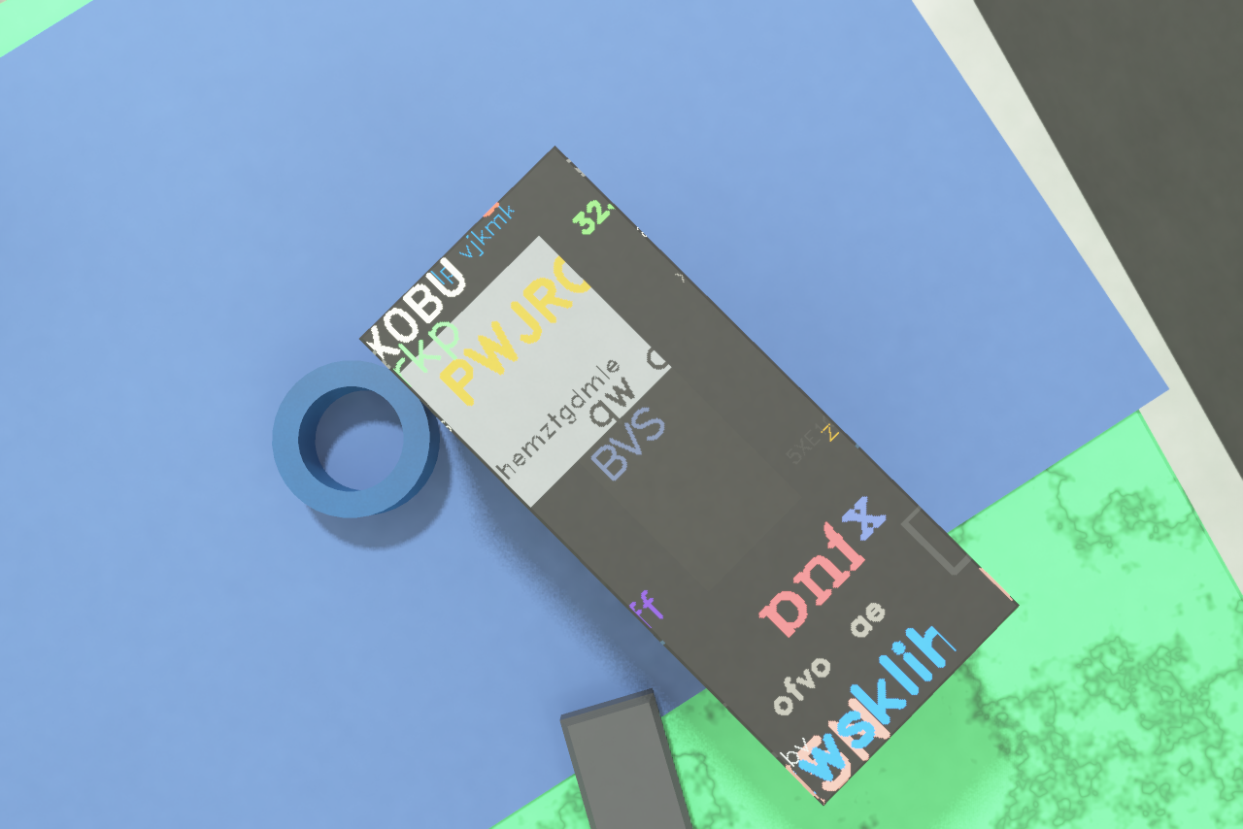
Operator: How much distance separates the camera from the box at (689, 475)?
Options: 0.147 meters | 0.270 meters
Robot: 0.270 meters
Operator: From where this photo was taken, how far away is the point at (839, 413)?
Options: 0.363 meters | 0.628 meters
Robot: 0.363 meters
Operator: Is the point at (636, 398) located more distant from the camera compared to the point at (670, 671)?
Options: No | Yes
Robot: No
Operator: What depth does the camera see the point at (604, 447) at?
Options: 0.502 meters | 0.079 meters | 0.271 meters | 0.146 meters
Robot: 0.271 meters
